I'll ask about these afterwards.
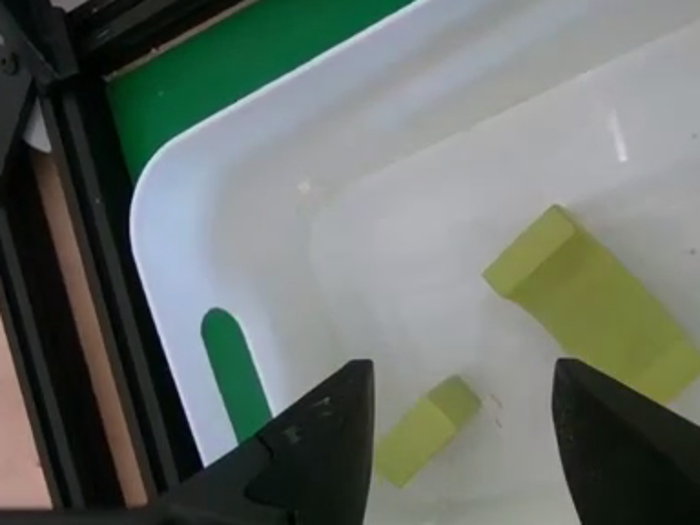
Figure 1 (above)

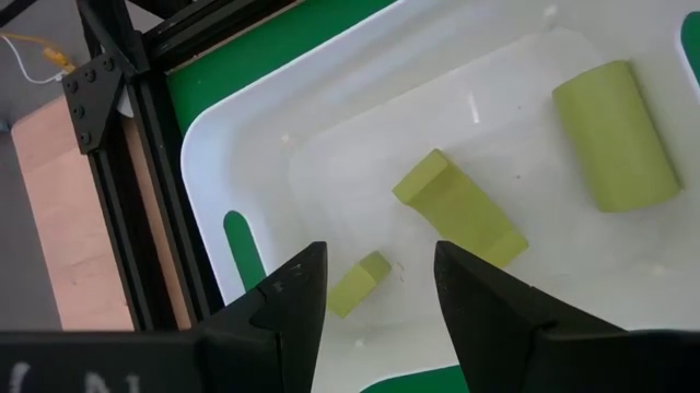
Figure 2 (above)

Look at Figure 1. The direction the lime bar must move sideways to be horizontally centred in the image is left.
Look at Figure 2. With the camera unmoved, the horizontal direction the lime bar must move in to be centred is left.
